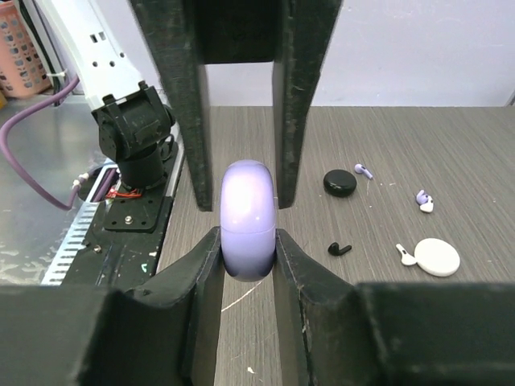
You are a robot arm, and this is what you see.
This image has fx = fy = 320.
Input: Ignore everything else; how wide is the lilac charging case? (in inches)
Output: I'd say 0.8 in.
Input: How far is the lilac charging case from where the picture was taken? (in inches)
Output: I'd say 4.3 in.
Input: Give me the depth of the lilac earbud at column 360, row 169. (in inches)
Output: Around 19.7 in.
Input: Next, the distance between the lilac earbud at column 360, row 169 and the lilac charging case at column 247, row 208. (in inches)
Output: 16.9 in or so.
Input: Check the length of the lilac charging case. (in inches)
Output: 1.8 in or so.
